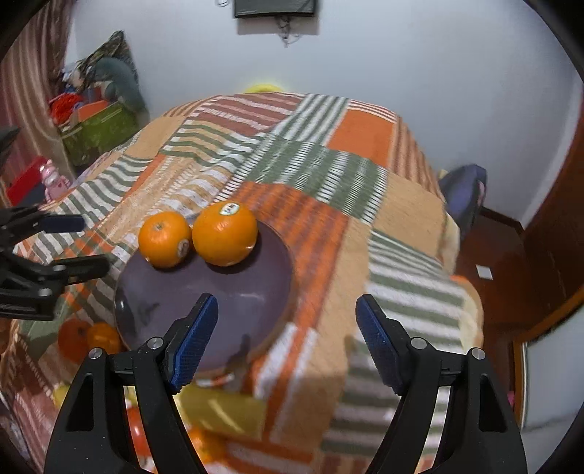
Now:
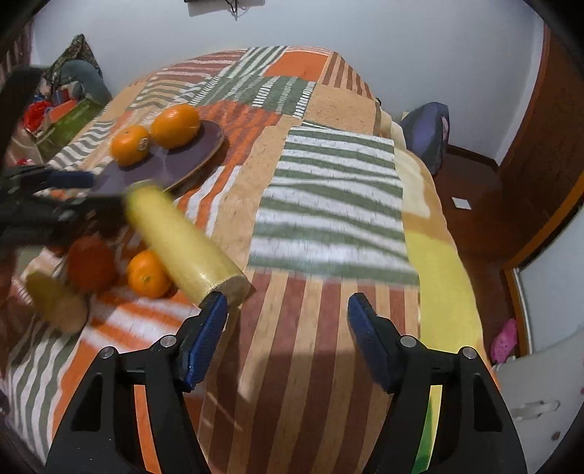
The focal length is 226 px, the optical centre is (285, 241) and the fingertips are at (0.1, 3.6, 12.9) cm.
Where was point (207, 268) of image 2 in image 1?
out of view
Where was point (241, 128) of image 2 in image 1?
[309, 246]
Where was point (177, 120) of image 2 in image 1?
[228, 235]
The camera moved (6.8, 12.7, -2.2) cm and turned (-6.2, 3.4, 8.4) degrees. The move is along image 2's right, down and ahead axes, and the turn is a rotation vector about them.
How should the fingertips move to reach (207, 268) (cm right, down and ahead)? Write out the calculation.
In image 1: out of view, so can't triangulate
Depth ≈ 11.5 cm
Right of the camera ≈ -4.2 cm
Down from the camera ≈ 1.5 cm
From the fingertips = (right, down, depth) - fingertips = (-4.2, 1.5, 11.5) - (0.1, 3.6, 12.9) = (-4.3, -2.1, -1.4) cm
Between the fingers? no
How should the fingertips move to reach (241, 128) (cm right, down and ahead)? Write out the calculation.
In image 1: (309, 246)
Lens distortion: too large to triangulate
Depth ≈ 26.8 cm
Right of the camera ≈ -5.8 cm
Down from the camera ≈ -14.9 cm
From the fingertips = (right, down, depth) - fingertips = (-5.8, -14.9, 26.8) - (0.1, 3.6, 12.9) = (-5.9, -18.5, 13.9) cm
Between the fingers? no
